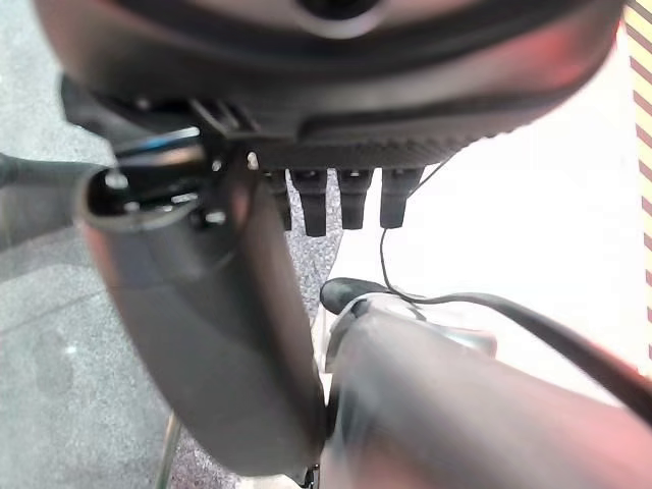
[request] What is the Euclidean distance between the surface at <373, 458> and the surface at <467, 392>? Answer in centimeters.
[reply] 3.3 cm
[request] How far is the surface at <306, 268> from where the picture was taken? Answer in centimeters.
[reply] 57.3 cm
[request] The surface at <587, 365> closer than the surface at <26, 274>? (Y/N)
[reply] Y
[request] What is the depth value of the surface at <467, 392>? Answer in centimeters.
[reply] 8.6 cm
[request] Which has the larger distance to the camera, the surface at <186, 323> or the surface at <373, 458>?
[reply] the surface at <373, 458>
